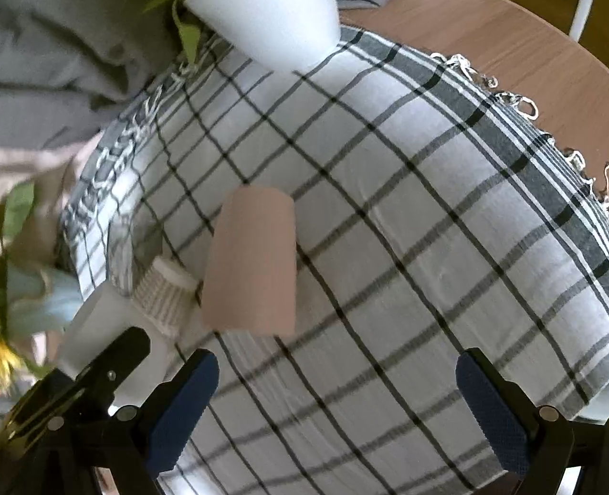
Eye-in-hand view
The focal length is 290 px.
Question: From the viewpoint of this shot, is pixel (305,81) under 20 cm away?
Answer: No

Question: Find any cloth and give the pixel.
Answer: (428,249)

Question: From where the camera sits, does pixel (190,368) lie nearer than pixel (371,78)?
Answer: Yes

